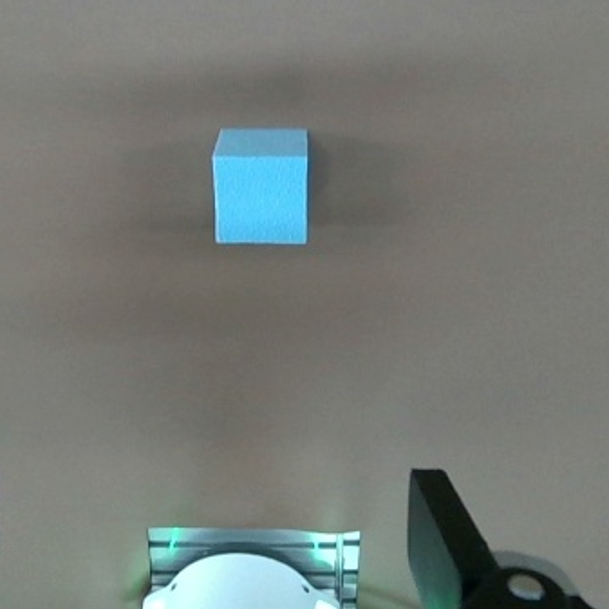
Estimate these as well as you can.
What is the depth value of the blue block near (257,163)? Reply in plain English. It's roughly 0.438 metres from the lens.
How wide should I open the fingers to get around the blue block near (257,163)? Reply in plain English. It's about 0.059 metres across.
